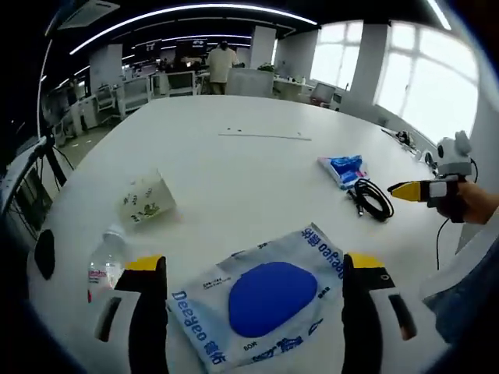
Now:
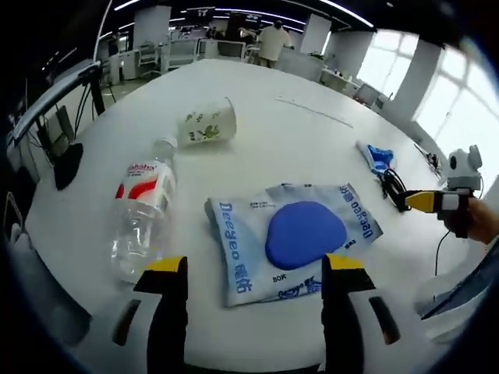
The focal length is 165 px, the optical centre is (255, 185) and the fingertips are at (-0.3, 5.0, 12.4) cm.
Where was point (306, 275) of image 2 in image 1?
[277, 338]
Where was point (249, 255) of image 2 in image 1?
[216, 332]
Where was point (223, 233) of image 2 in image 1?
[182, 322]
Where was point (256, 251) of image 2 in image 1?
[222, 327]
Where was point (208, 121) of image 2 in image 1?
[144, 201]
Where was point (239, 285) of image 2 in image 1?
[214, 358]
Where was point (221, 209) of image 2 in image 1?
[175, 299]
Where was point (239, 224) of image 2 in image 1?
[198, 307]
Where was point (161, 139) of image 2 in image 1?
[107, 231]
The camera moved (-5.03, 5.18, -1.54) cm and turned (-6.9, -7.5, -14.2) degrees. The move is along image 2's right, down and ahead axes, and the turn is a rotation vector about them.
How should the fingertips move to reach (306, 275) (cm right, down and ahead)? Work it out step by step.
Match in image 1: (277, 338)
Lens distortion: too large to triangulate
Depth by eye ~ 14.3 cm
Right of the camera ~ 5.1 cm
Down from the camera ~ 9.1 cm
Offset = (right, down, depth) - fingertips = (5.1, 9.1, 14.3) - (-0.3, 5.0, 12.4) = (5.4, 4.1, 1.9) cm
If I closed now, would that point be between the fingertips? no
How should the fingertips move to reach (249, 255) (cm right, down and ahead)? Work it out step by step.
Match in image 1: (216, 332)
Lens distortion: too large to triangulate
Depth by eye ~ 14.5 cm
Right of the camera ~ -0.6 cm
Down from the camera ~ 6.6 cm
Offset = (right, down, depth) - fingertips = (-0.6, 6.6, 14.5) - (-0.3, 5.0, 12.4) = (-0.3, 1.6, 2.1) cm
If I closed now, would that point be between the fingertips? no
